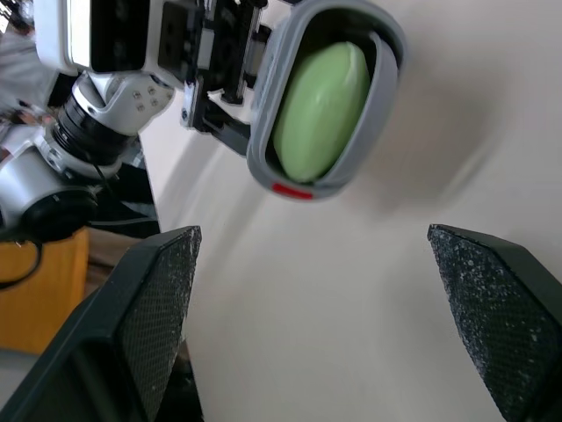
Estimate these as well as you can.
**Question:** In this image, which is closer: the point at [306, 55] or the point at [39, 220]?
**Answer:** point at [306, 55]

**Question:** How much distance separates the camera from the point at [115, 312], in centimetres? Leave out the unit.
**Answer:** 5.7

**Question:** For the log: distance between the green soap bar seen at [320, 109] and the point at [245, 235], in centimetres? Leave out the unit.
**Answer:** 16.5

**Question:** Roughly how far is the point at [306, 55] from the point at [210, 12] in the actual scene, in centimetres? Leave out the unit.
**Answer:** 7.1

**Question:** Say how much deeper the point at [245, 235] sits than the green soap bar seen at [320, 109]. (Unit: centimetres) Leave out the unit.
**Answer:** 15.2

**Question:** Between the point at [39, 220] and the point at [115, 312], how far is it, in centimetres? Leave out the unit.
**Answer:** 31.2

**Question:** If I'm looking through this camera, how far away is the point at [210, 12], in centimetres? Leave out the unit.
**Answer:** 16.2

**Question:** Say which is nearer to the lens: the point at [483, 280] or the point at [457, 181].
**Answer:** point at [483, 280]

